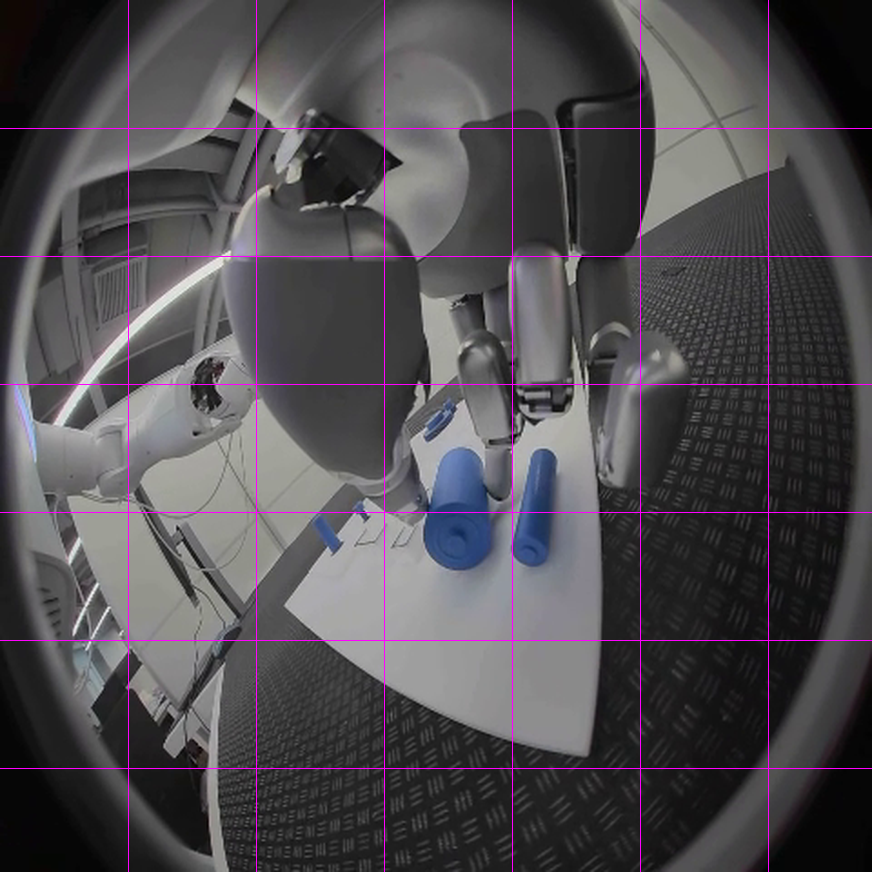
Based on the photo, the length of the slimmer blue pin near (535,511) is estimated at 0.05 m.
